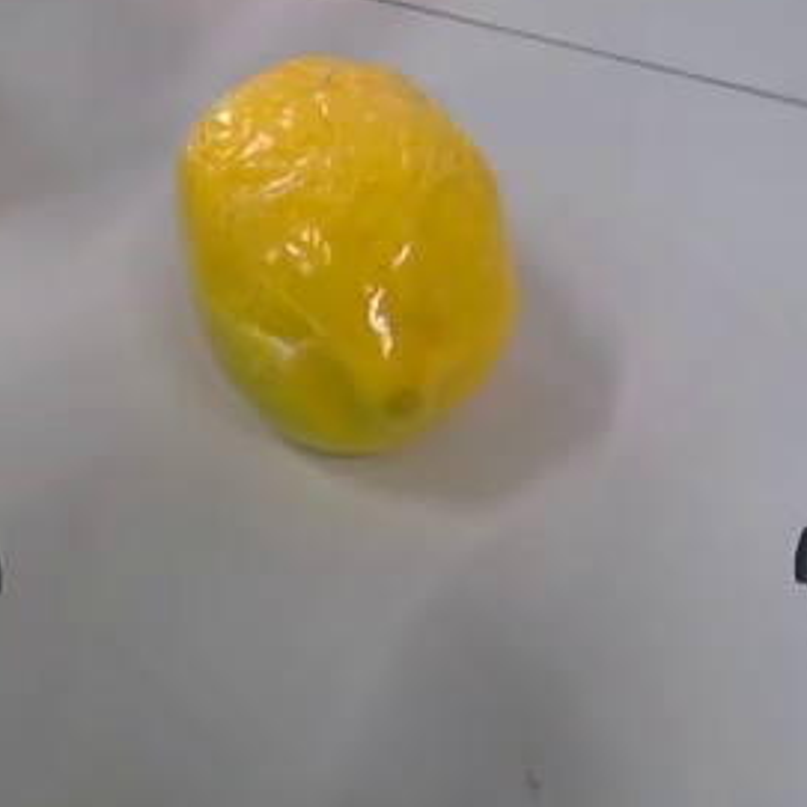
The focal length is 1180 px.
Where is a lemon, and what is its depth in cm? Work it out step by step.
Location: (349, 251)
Opposite edges: (195, 291), (504, 214)
Span in the image = √((504 - 195)² + (291 - 214)²) = 318 px
Actual span ≈ 5.0 cm
Distance from the camera = focal length · actual span / span in the image = 1180 · 5.0 / 318 = 18.6 cm
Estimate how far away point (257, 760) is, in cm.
14.8
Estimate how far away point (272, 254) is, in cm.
17.4
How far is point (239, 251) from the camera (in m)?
0.177
